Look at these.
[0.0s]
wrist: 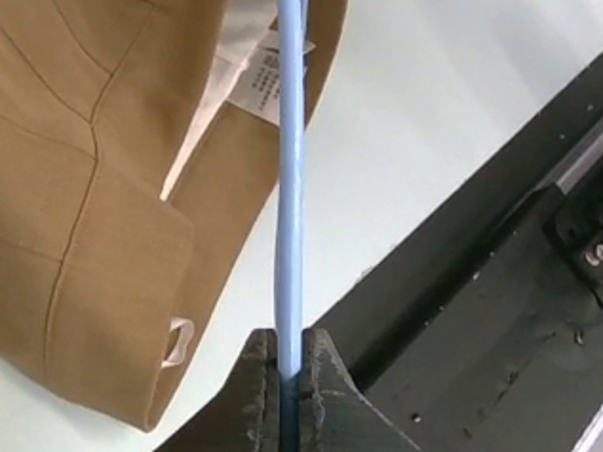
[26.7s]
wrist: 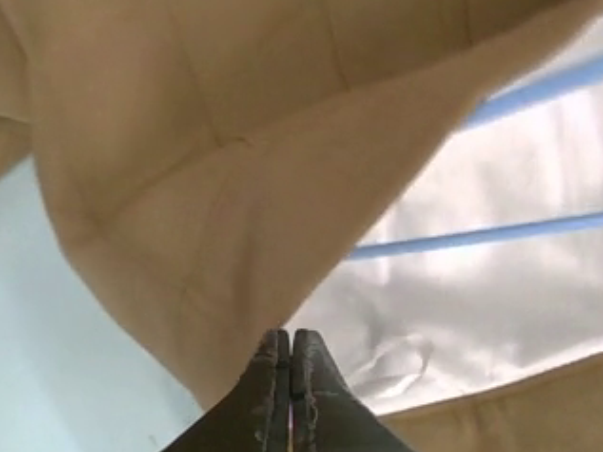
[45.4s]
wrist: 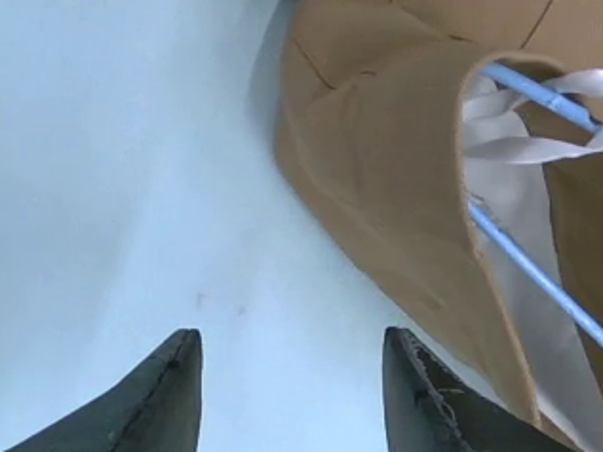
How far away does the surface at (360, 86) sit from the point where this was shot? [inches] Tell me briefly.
Roughly 7.6 inches.
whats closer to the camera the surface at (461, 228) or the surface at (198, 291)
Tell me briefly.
I'd say the surface at (461, 228).
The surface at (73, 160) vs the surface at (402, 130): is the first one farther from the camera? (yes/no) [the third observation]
Yes.
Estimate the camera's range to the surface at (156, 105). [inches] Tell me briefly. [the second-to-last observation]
Maybe 9.1 inches.
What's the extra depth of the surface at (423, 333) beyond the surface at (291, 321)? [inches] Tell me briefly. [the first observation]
About 10.6 inches.
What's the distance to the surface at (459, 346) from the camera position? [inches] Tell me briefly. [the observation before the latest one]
Depth: 9.9 inches.
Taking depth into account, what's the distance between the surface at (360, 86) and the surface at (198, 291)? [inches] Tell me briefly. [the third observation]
Estimated: 3.6 inches.
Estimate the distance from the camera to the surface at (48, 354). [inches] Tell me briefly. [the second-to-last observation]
10.8 inches.
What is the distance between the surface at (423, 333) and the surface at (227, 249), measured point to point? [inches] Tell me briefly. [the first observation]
Close to 4.8 inches.
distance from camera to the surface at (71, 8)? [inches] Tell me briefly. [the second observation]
The camera is 9.0 inches from the surface at (71, 8).
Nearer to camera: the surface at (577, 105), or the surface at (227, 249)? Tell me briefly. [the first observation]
The surface at (227, 249) is nearer.
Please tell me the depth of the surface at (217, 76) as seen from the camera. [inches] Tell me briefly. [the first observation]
Estimated at 14.2 inches.
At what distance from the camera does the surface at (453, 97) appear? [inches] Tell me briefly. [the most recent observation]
Roughly 6.3 inches.
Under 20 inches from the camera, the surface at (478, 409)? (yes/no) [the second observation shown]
Yes.
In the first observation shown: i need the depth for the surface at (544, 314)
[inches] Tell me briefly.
Roughly 17.4 inches.
